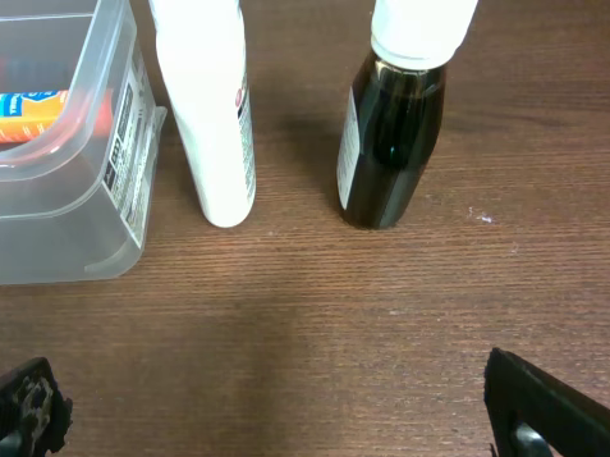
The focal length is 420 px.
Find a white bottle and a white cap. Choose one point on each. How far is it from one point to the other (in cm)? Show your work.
White bottle: pixel (198, 24), depth ≈ 12.7 cm
White cap: pixel (420, 26), depth ≈ 12.6 cm
Gap in the image plane ≈ 6.8 cm
Depth gap = 12.7 - 12.6 = 0.1 cm
Straight-line distance = √(gap in the image plane² + depth gap²) = √(6.8² + 0.1²) = 6.8 cm
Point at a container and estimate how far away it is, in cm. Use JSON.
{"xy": [14, 213], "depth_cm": 14.4}
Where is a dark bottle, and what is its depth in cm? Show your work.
Location: (398, 88)
Edges: (351, 94), (441, 120)
Size in the image = √((441 - 351)² + (120 - 94)²) = 94 px
Physical size ≈ 3.5 cm
Depth = focal length · physical size / size in the image = 420 · 3.5 / 94 = 15.6 cm
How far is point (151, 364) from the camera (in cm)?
18.4
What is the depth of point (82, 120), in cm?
12.7
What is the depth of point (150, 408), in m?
0.175
